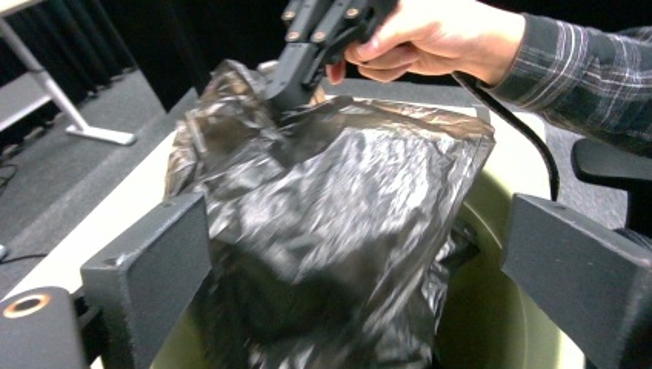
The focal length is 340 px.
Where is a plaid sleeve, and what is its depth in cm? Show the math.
Pixel: (578, 80)
Edges: (568, 129), (580, 26)
Span in pixels = sqrt((580 - 568)**2 + (129 - 26)**2) = 104 px
Real span ~ 8.5 cm
Distance = focal length * real span / span in pixels = 340 * 8.5 / 104 = 27.8 cm
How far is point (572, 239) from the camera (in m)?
0.073
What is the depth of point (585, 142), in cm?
45.4
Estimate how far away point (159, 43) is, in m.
1.431
